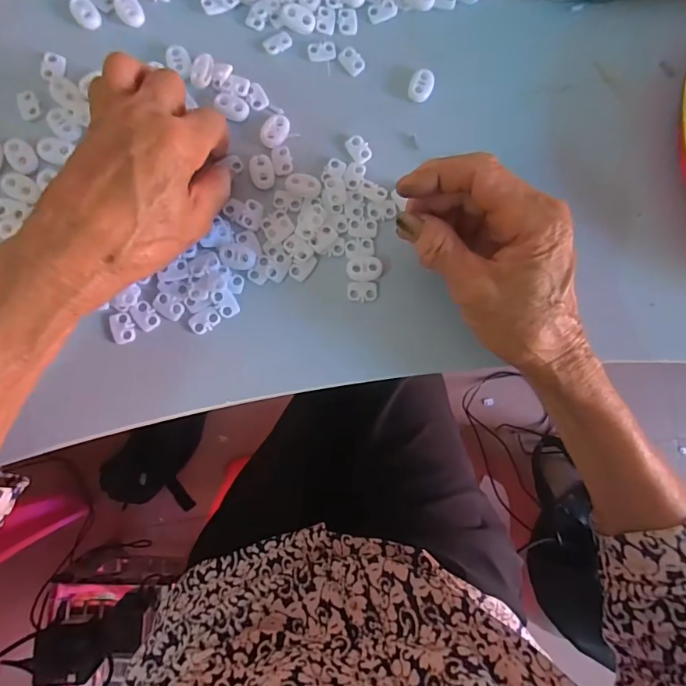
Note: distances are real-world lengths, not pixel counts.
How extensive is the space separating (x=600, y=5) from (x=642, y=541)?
349 millimetres

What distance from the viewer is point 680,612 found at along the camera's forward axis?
0.25 m

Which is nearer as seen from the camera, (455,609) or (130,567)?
(455,609)

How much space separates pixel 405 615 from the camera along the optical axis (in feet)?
1.01

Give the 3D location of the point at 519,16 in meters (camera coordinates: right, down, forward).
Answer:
(0.120, -0.223, 0.309)

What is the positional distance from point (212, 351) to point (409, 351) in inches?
4.75

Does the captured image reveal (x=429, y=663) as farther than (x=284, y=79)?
No

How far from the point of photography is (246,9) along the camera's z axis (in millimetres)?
299

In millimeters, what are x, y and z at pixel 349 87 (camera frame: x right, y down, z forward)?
(4, -168, 298)

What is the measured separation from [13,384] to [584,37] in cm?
40.6

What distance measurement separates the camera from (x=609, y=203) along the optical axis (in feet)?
0.97

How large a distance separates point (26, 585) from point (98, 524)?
0.30 meters

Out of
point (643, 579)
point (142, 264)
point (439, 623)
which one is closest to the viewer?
point (142, 264)

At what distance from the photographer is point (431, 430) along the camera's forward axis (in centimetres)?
41.7

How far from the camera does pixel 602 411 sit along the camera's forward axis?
23.5 cm

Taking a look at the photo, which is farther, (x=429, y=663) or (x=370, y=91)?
(x=370, y=91)

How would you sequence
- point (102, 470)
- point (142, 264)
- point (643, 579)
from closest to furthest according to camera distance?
point (142, 264) < point (643, 579) < point (102, 470)

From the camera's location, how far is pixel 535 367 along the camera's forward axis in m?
0.24

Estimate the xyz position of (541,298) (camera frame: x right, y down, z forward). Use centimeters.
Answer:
(9.7, -2.2, 22.0)

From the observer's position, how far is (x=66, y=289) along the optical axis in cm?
19.7

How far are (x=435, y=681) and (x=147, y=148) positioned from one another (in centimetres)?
31.3

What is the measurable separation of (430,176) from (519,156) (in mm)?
112

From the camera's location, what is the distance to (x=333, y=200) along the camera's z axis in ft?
0.94
